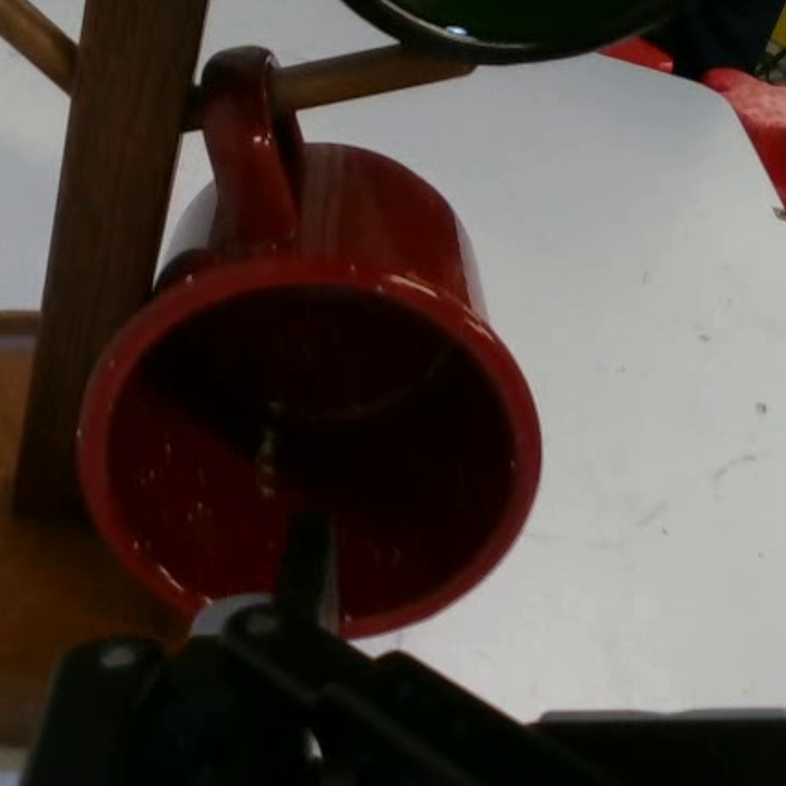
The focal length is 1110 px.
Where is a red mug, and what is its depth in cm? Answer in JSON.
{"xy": [314, 362], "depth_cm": 32.0}
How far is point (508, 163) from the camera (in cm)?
61.5
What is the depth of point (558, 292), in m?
0.51
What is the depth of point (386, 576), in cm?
27.1
